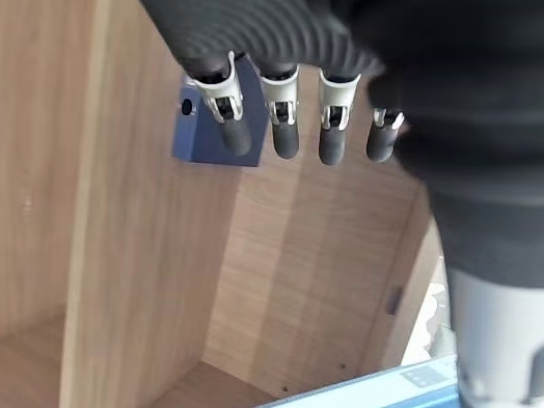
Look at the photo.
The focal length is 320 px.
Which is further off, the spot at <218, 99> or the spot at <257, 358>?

The spot at <257, 358>.

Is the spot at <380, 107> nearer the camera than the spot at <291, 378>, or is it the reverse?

The spot at <380, 107>.

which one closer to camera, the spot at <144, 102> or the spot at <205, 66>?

The spot at <205, 66>.

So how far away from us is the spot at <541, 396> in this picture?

64 mm.

